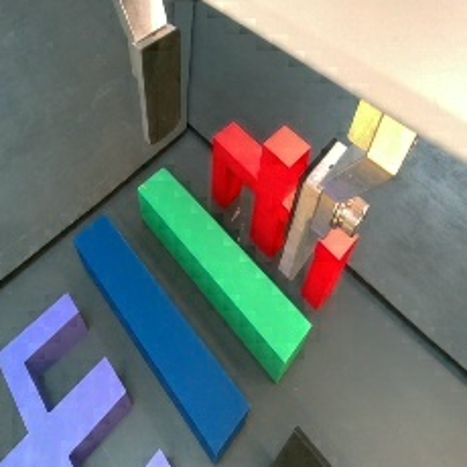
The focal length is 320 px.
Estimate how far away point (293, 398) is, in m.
0.277
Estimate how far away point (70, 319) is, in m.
0.279
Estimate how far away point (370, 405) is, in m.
0.274
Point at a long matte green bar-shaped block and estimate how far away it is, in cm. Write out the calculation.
Position in the image: (262, 317)
Edges: (202, 288), (244, 254)
Apparent size = √((244 - 202)² + (288 - 254)²) = 54 px
Physical size ≈ 4.9 cm
Distance = focal length × physical size / apparent size = 320 × 4.9 / 54 = 29.0 cm
